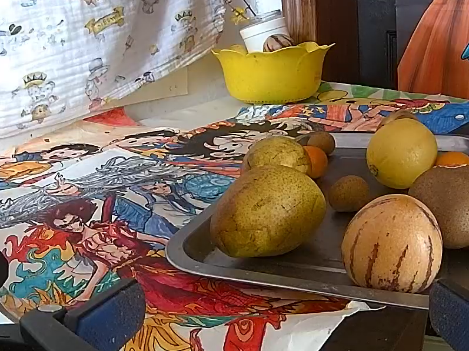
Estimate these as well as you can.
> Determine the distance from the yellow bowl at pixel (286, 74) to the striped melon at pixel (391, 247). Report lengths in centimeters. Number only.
55.1
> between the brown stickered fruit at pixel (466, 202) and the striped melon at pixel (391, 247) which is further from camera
brown stickered fruit
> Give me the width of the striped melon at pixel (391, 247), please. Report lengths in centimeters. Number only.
5.0
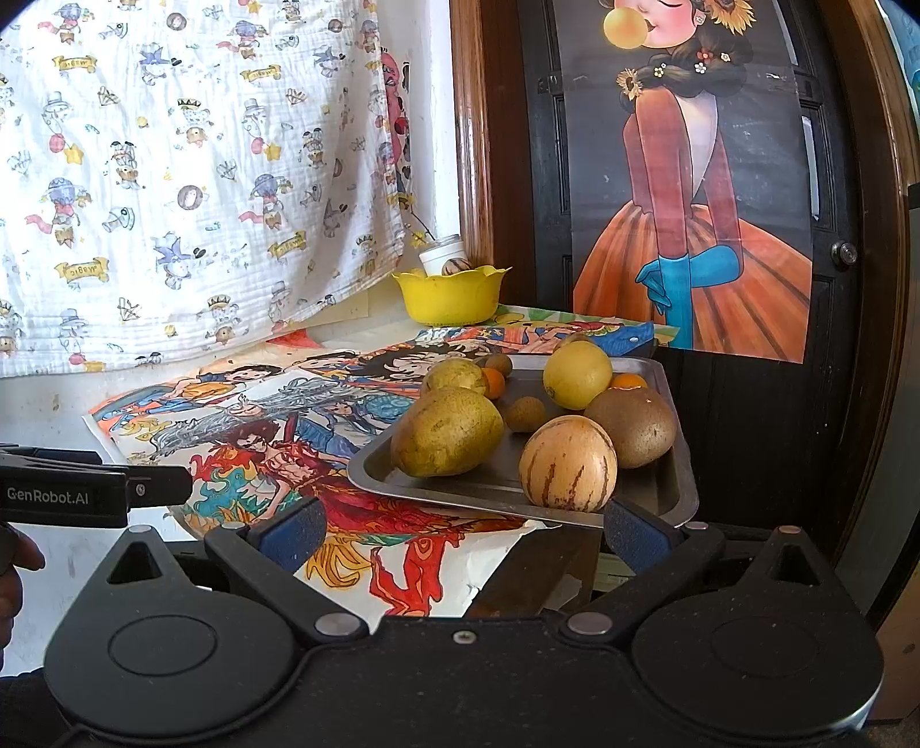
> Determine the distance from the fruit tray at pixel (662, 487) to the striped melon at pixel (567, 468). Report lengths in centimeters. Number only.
7.2
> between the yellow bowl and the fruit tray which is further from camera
yellow bowl
